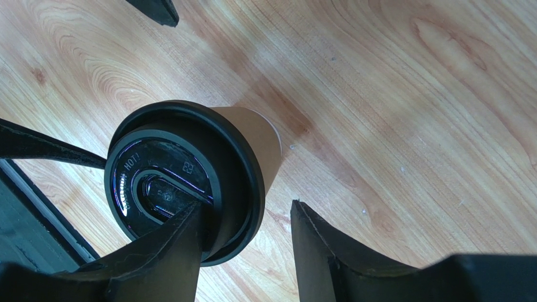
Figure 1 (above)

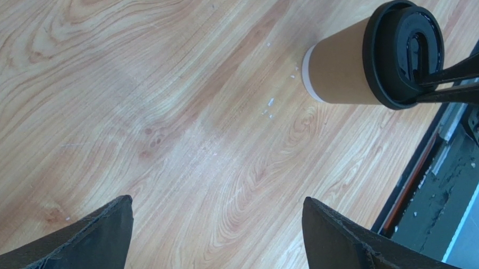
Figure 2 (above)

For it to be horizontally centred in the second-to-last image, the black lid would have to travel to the right.
